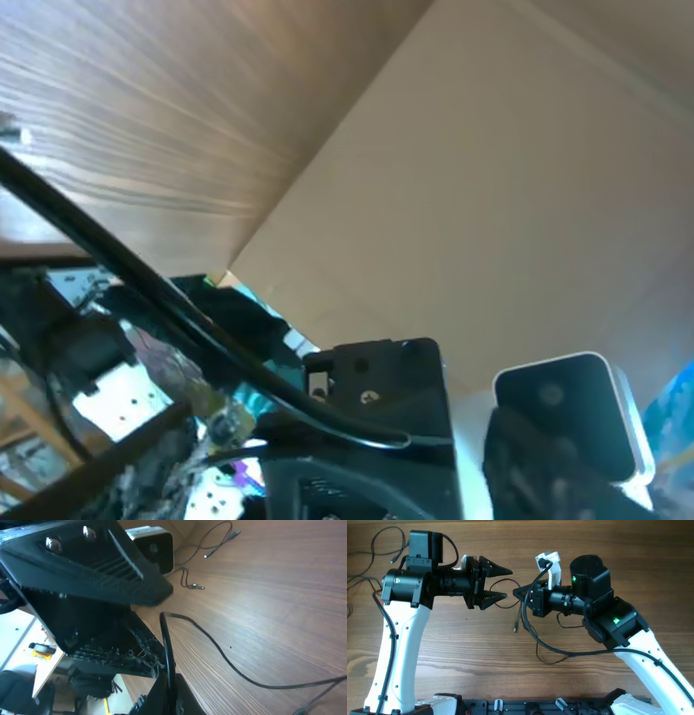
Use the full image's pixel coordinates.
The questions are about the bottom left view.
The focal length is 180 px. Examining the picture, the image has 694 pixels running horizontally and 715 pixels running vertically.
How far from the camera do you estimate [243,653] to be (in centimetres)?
42.6

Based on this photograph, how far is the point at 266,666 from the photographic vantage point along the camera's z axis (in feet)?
1.244

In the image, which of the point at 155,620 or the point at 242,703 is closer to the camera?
the point at 242,703

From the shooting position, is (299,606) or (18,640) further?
(18,640)

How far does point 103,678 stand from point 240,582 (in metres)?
1.999

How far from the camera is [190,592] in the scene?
26.13 inches

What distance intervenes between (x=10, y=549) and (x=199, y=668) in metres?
0.473

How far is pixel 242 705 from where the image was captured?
1.237ft

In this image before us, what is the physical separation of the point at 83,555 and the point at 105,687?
7.241 ft

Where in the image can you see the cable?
(219, 650)

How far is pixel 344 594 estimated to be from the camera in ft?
1.122

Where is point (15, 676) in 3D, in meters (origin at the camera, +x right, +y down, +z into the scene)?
(-1.807, 0.690, 2.014)

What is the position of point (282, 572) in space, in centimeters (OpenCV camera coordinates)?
(28.6, -11.5, 45.0)

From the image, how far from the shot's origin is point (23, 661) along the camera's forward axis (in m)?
2.065

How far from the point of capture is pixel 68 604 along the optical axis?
0.405 ft

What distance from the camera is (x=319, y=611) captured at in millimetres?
358

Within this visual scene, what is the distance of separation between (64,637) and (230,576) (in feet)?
1.743

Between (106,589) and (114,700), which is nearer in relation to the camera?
(106,589)
